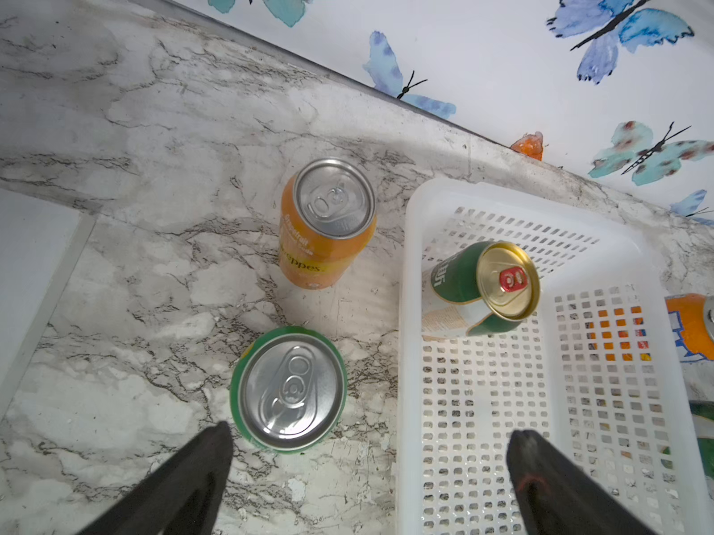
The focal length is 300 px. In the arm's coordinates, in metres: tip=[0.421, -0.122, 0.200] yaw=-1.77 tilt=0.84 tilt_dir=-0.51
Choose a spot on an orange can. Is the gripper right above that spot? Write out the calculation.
Orange can: pixel (327, 227)
Going straight down, the gripper lands at: (325, 417)
Gap right in the image ≈ -0.004 m
Gap up in the image ≈ 0.100 m
Image right, in the arm's axes = (cos(yaw), sin(yaw)) = (cos(-1.77), sin(-1.77)) = (-0.198, -0.980)
Image up, in the arm's axes = (-sin(yaw), cos(yaw)) = (0.980, -0.198)
Move = gap right * image right + gap up * image up = -0.004 * (-0.198, -0.980) + 0.100 * (0.980, -0.198) = (0.099, -0.016) m
Goal = tip + move = (0.421, -0.122) + (0.099, -0.016) = (0.520, -0.138) m
Length of the move = sqrt(0.099^2 + (-0.016)^2) = 0.100 m
Lined up (within 0.02 m)? 0.100 >= 0.02, so no
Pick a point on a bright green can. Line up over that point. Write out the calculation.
Bright green can: pixel (288, 383)
Going straight down, the gripper lands at: (325, 417)
Gap right in the image ≈ -0.019 m
Gap up in the image ≈ 0.015 m
Image right, in the arm's axes = (cos(yaw), sin(yaw)) = (cos(-1.77), sin(-1.77)) = (-0.198, -0.980)
Image up, in the arm's axes = (-sin(yaw), cos(yaw)) = (0.980, -0.198)
Move = gap right * image right + gap up * image up = -0.019 * (-0.198, -0.980) + 0.015 * (0.980, -0.198) = (0.018, 0.016) m
Goal = tip + move = (0.421, -0.122) + (0.018, 0.016) = (0.439, -0.106) m
Length of the move = sqrt(0.018^2 + 0.016^2) = 0.024 m
Lined up already (within 0.02 m)? 0.024 >= 0.02, so no
